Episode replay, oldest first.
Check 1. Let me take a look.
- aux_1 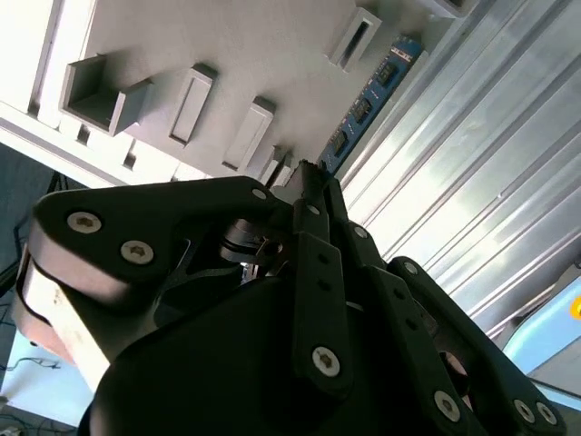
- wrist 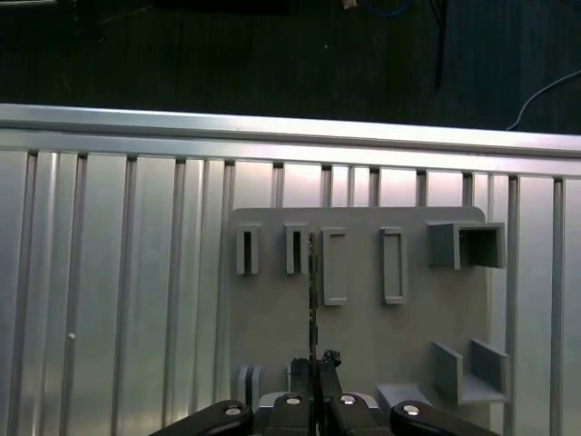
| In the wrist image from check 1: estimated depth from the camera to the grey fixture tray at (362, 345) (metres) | 0.284 |
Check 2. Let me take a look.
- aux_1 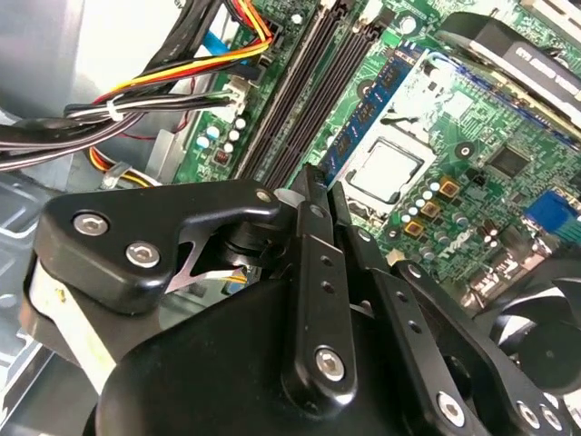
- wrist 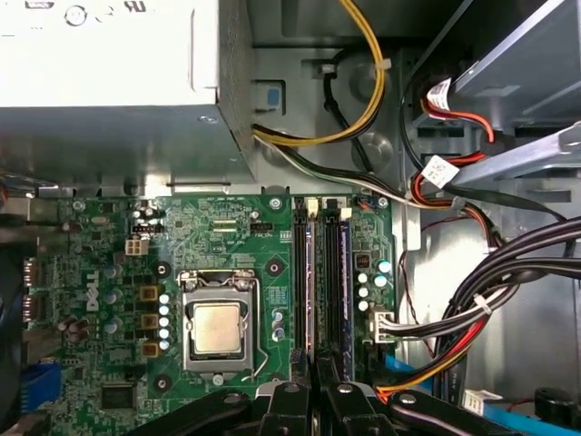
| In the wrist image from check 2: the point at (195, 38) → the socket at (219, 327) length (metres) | 0.179 |
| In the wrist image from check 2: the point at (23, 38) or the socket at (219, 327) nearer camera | point at (23, 38) |
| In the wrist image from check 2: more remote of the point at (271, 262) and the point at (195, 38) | point at (271, 262) |
